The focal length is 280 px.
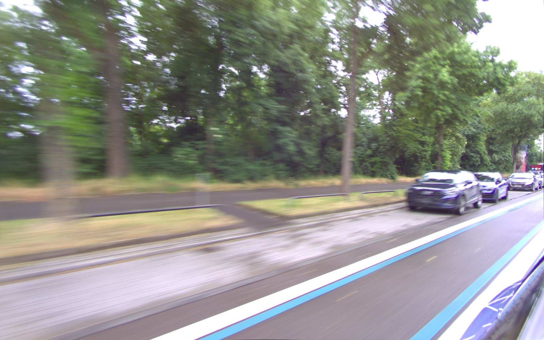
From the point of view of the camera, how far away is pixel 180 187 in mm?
11781

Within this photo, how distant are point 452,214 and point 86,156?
14169mm

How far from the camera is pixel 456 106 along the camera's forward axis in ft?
55.7

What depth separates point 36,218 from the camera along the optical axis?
245 inches

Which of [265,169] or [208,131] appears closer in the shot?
[208,131]

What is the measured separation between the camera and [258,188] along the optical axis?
46.1 feet

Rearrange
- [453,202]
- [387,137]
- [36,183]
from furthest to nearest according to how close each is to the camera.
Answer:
[387,137]
[36,183]
[453,202]

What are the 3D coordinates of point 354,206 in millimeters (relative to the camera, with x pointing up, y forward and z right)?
(-1316, 9696, 2979)

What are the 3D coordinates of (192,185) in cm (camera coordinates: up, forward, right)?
(-76, 1201, -323)

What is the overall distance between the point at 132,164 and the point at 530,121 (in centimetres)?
4401

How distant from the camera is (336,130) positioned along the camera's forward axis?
19606 mm

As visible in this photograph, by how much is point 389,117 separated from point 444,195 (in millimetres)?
16158

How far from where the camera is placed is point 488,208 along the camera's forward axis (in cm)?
1096

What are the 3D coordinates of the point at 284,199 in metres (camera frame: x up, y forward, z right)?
(-1.15, 10.22, 0.59)

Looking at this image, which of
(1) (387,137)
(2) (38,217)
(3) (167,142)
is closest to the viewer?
(2) (38,217)

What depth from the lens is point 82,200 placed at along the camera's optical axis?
344 inches

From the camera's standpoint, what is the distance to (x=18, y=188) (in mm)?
8962

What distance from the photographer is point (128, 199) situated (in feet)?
30.5

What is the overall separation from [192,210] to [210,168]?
7.04m

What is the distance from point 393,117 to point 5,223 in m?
25.0

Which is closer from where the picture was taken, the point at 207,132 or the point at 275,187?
the point at 207,132

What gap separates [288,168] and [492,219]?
10427mm

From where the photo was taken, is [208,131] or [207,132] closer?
[207,132]
